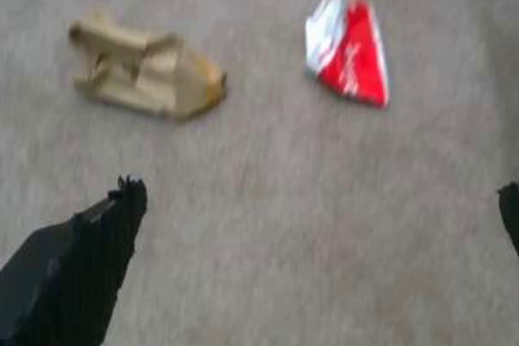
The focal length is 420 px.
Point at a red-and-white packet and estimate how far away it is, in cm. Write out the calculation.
Pixel: (346, 53)
Edge pixels: (306, 47), (380, 35)
Span in the image = √((380 − 306)² + (47 − 35)²) = 75 px
True span ≈ 10.0 cm
Depth = focal length × true span ÷ span in the image = 420 × 10.0 ÷ 75 = 56.0 cm
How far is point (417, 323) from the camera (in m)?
0.363
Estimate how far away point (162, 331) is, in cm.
36.1
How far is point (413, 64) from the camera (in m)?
0.550
